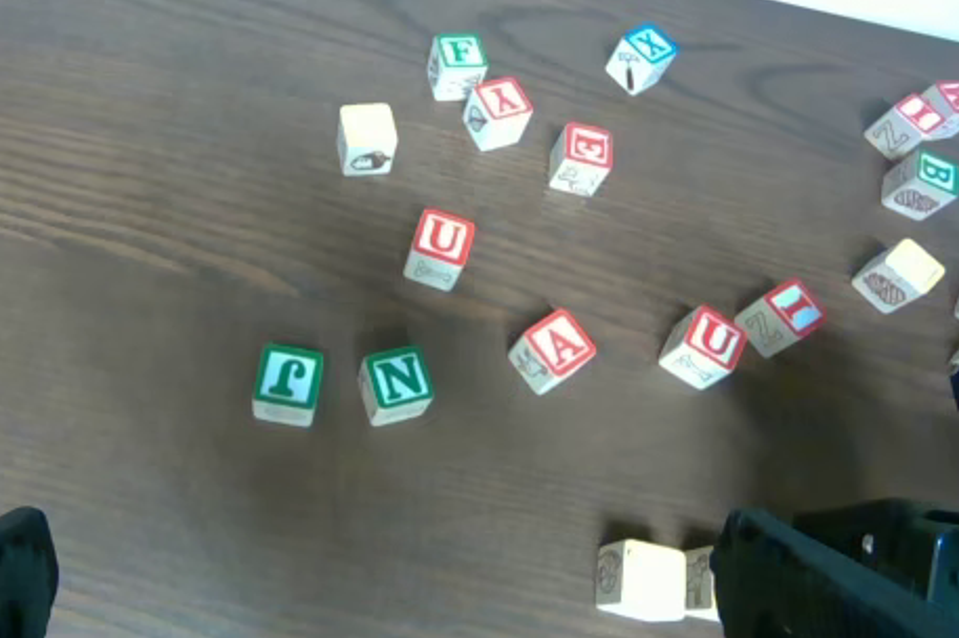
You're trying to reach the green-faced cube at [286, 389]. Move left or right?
left
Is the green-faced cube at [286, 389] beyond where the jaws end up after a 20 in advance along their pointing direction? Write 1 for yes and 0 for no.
0
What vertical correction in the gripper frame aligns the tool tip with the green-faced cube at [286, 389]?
down by 4.2 in
